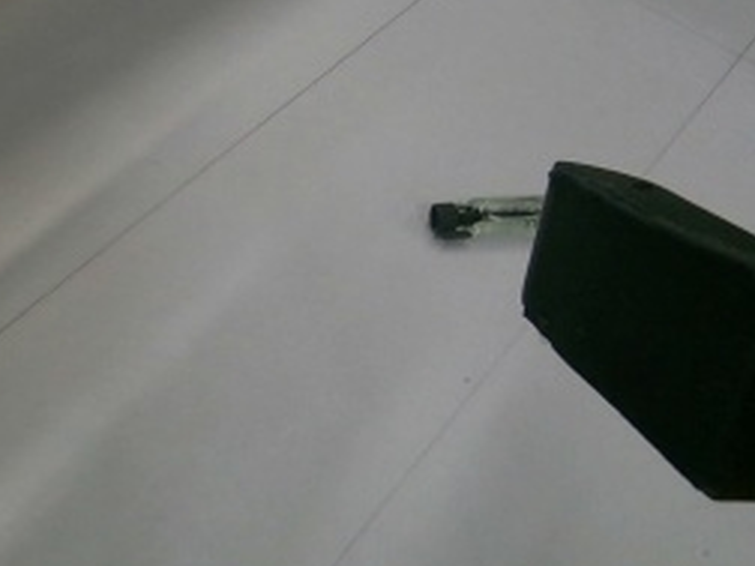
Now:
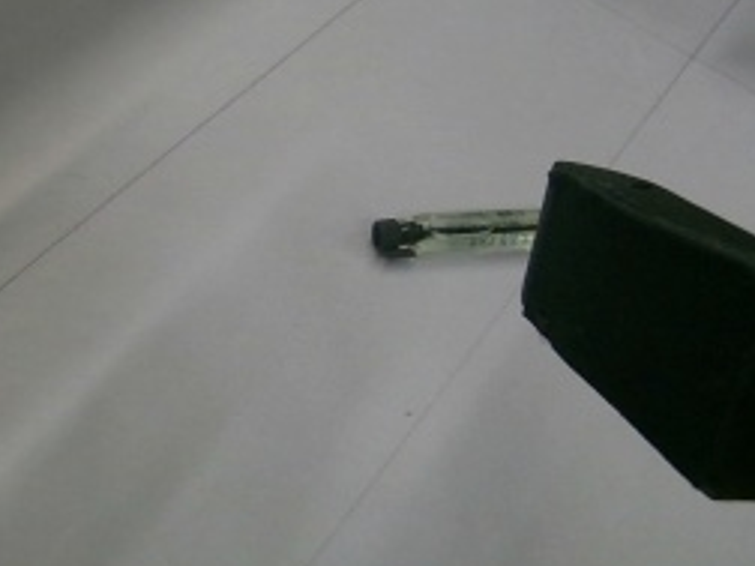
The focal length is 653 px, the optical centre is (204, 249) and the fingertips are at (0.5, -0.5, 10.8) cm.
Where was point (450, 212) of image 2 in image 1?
[504, 197]
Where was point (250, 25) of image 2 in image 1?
[309, 29]
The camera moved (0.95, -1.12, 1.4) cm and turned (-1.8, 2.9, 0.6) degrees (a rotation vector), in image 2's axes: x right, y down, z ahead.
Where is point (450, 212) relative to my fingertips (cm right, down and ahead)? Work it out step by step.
Match in image 1: (504, 197)
Lens distortion: small
Without the rotation = (504, 197) rotated by (1.8, -2.9, -0.6) degrees = (465, 175)
Parallax in y = 175 − 212 = -37 px
Pixels from centre = 175 − 249 = -74 px
Depth = (focal length × move down − pixels from centre × move ahead) ÷ parallax = (653 × (-1.12) − (-74) × 1.4) ÷ (-37) = (-731.36 − (-103.6)) ÷ (-37) = -627.76 ÷ (-37) = 17.0 cm
Right of the camera = (x − centre x) × depth ÷ focal length = (450 − 204) × 17.0 ÷ 653 = 6.4 cm
Down from the camera = (y − centre y) × depth ÷ focal length = (212 − 249) × 17.0 ÷ 653 = -1.0 cm
From the fingertips = (right, down, depth) − fingertips = (6.4, -1.0, 17.0) − (0.5, -0.5, 10.8) = (5.9, -0.5, 6.2) cm
Is that point where the fingertips would close? no
